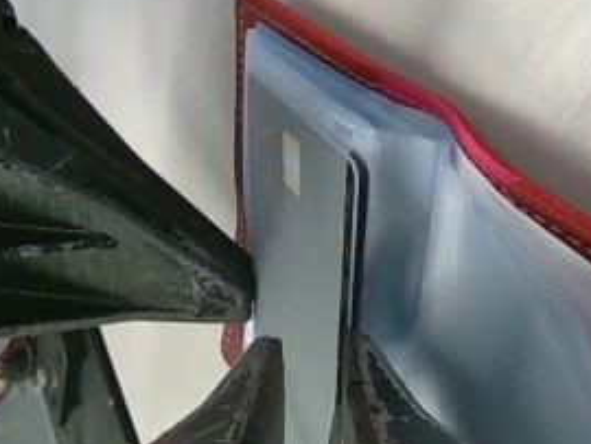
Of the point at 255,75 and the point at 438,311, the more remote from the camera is the point at 255,75.
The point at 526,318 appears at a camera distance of 0.11 meters.
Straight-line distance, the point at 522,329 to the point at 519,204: 0.02 meters.
